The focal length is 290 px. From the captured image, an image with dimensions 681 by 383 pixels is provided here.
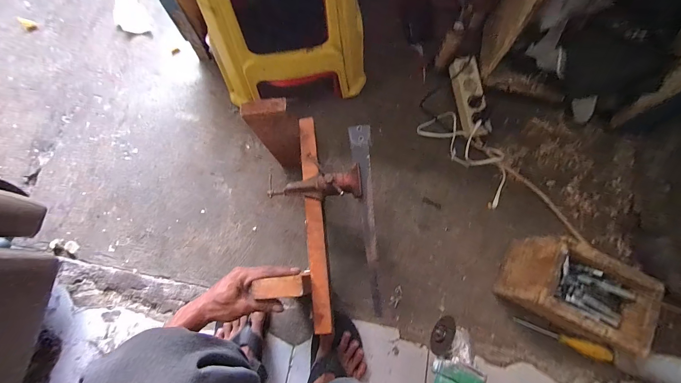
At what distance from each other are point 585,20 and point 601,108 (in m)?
0.233

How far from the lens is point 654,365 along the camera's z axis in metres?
0.547

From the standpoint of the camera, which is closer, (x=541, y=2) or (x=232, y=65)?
(x=541, y=2)

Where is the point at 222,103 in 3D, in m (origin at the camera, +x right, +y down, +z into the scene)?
(-0.327, -0.243, 0.793)

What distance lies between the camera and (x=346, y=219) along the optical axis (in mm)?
707

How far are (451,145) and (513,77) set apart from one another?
8.84 inches

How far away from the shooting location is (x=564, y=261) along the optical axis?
535 mm

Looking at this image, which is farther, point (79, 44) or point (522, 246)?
point (79, 44)

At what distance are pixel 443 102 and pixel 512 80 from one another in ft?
0.562

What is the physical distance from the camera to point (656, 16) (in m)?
0.561

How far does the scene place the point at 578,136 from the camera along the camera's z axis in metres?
0.749

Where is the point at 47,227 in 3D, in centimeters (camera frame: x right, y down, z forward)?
(-70.3, 8.5, 68.7)

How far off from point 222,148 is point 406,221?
517 mm

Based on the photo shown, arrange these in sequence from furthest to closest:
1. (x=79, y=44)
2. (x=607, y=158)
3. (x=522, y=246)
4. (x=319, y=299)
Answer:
(x=79, y=44) > (x=607, y=158) > (x=522, y=246) > (x=319, y=299)

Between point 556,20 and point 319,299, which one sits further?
point 556,20

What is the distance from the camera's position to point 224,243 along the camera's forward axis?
2.305 feet

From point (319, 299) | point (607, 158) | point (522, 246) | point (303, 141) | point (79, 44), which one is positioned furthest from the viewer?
point (79, 44)

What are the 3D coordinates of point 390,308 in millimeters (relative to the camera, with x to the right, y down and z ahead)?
(117, 272, 665)

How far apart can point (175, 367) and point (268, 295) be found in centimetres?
19.6

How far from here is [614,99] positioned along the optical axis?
2.250ft

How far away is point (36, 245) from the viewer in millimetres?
690

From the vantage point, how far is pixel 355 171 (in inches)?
20.35

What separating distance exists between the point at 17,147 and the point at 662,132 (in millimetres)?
1595
